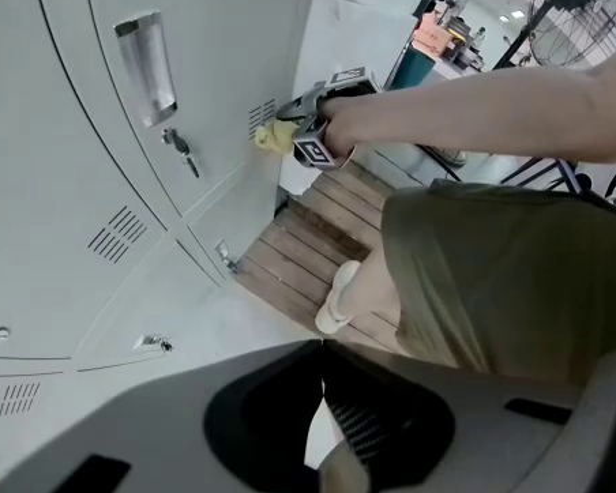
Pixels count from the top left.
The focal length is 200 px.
Point to any cloth. -> (x=274, y=138)
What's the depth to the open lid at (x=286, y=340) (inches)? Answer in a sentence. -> I can't find the open lid in this picture.
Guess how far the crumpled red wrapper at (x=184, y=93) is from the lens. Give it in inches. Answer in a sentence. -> I can't find the crumpled red wrapper in this picture.
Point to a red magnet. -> I can't spot any red magnet.
Quick check: how far is pixel (x=284, y=52) from pixel (x=136, y=211) (inches)? Answer in a sentence. -> A string stretched from pixel (x=284, y=52) to pixel (x=136, y=211) would measure 12.4 in.
I want to know how far the key at (x=180, y=149) is from the camera. Give it in inches. Answer in a sentence. -> Judging by eye, the key at (x=180, y=149) is 7.9 in from the camera.
